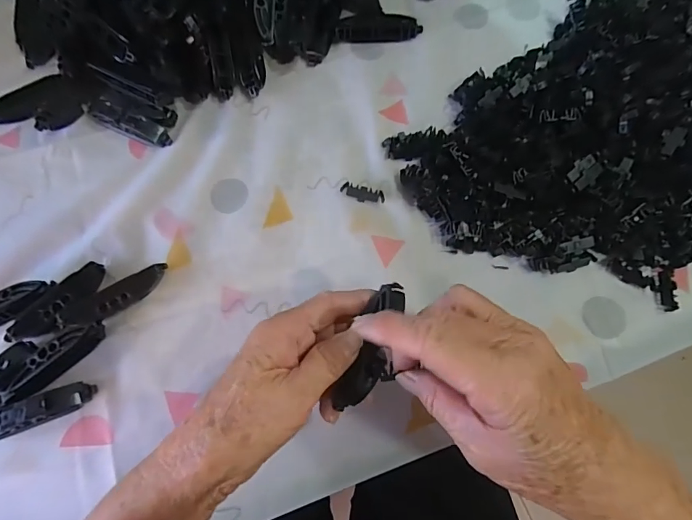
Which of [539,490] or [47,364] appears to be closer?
[539,490]

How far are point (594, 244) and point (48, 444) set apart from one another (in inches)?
16.73

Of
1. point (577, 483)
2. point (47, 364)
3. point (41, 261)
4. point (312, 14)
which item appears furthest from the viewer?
point (312, 14)

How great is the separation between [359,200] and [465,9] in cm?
22.5

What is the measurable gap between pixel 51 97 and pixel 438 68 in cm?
34.7

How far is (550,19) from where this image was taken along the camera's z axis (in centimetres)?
39.3

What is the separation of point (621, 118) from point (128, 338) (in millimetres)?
424

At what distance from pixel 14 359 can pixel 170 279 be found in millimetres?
118

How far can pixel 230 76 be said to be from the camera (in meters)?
0.38

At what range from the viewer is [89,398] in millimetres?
308

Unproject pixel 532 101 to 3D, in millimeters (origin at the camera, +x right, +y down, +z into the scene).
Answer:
(155, -132, 344)

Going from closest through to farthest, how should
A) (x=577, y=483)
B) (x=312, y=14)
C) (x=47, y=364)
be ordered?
(x=577, y=483)
(x=47, y=364)
(x=312, y=14)

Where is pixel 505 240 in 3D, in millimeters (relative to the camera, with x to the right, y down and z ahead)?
(126, -15, 326)

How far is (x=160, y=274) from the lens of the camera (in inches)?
12.97

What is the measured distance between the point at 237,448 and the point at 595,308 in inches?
10.60

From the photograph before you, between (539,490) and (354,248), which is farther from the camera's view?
(354,248)

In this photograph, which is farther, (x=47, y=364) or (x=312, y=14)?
(x=312, y=14)

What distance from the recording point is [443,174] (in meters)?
0.34

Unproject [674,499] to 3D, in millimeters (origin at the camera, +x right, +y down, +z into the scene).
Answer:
(147, 107, 186)

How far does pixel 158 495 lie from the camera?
20.1 centimetres

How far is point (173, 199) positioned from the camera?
35.5 centimetres

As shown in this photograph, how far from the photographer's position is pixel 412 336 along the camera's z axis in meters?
0.19

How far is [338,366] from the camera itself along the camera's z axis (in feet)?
0.78
